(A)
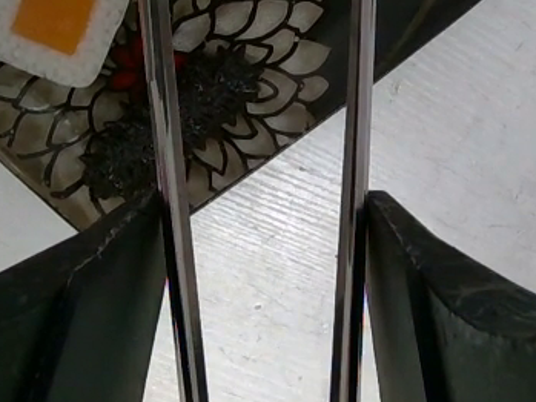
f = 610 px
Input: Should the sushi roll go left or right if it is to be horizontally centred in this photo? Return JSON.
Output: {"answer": "right"}
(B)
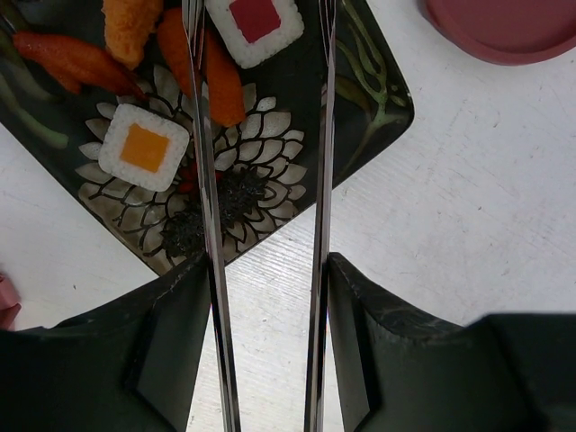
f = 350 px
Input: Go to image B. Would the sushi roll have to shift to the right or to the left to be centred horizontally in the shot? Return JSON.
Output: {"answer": "right"}
